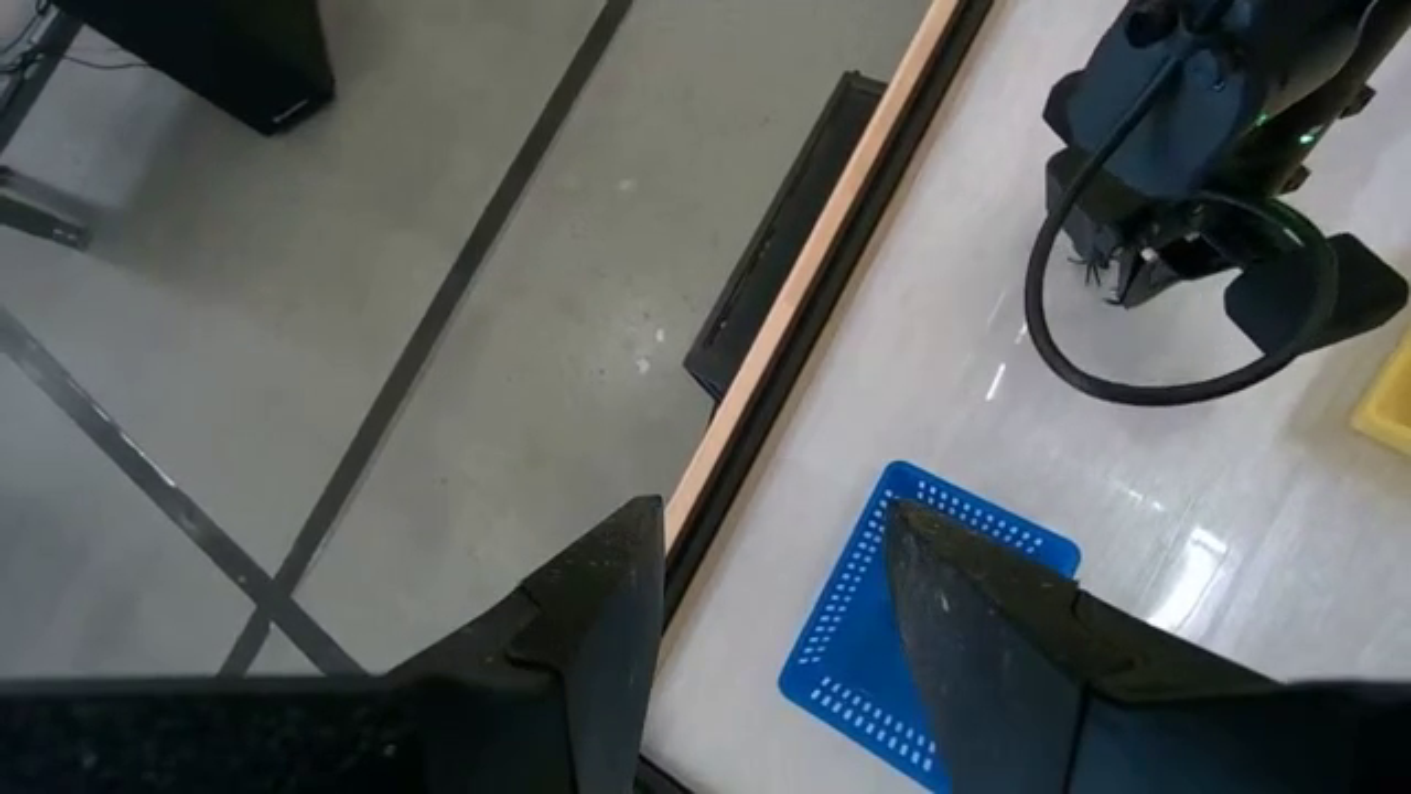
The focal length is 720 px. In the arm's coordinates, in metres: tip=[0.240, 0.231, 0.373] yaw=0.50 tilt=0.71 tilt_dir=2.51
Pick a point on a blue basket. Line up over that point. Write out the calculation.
Blue basket: at (845, 680)
Spot straight below the gripper: (935, 590)
Gap right in the picture ≈ -0.058 m
Gap up in the picture ≈ -0.055 m
Picture right, in the arm's axes = (cos(yaw), sin(yaw)) = (cos(0.50), sin(0.50)) = (0.878, 0.479)
Picture up, in the arm's axes = (-sin(yaw), cos(yaw)) = (-0.479, 0.878)
Move = gap right · picture right + gap up · picture up = -0.058 · (0.878, 0.479) + (-0.055) · (-0.479, 0.878) = (-0.025, -0.076) m
New position = tip + move = (0.240, 0.231) + (-0.025, -0.076) = (0.215, 0.155) m
Length of the move = √((-0.025)² + (-0.076)²) = 0.080 m
Lined up to begin with (within 0.02 m)? 0.080 ≥ 0.02, so no
